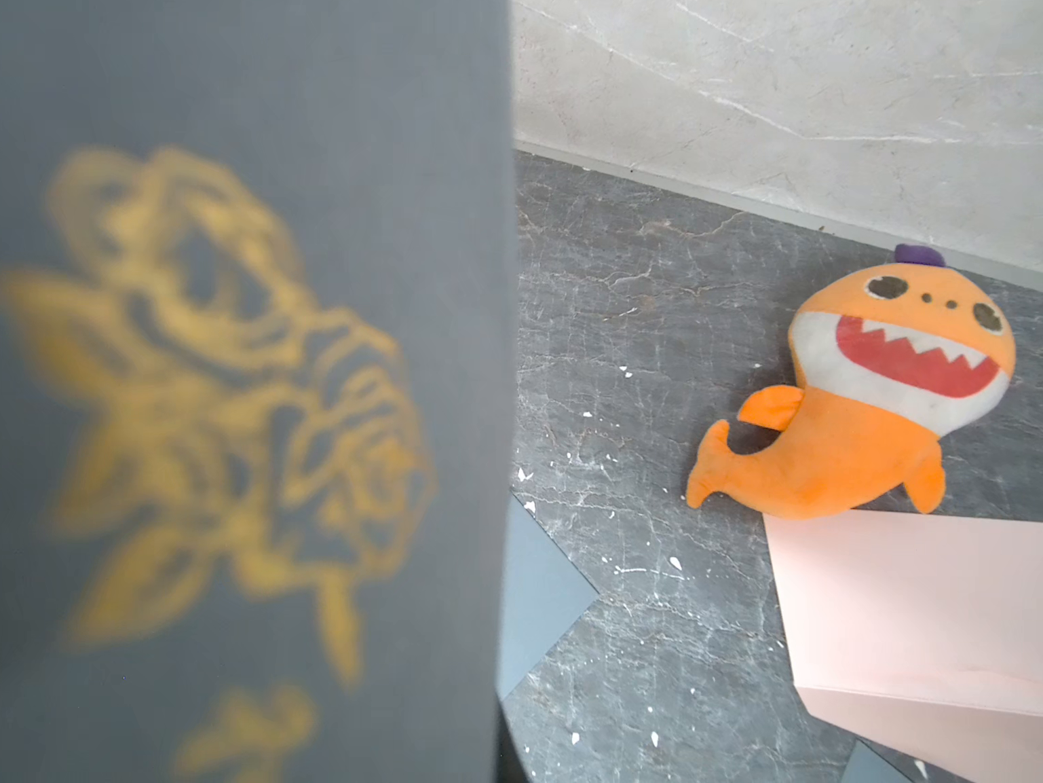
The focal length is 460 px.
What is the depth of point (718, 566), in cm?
33.0
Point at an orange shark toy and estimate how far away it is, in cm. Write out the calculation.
Location: (902, 339)
Endpoints: (786, 517), (966, 278)
Span in the image = √((966 − 786)² + (517 − 278)²) = 299 px
Actual span ≈ 19.1 cm
Distance = focal length × actual span ÷ span in the image = 460 × 19.1 ÷ 299 = 29.4 cm
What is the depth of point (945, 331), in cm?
29.0
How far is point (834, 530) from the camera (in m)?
0.330
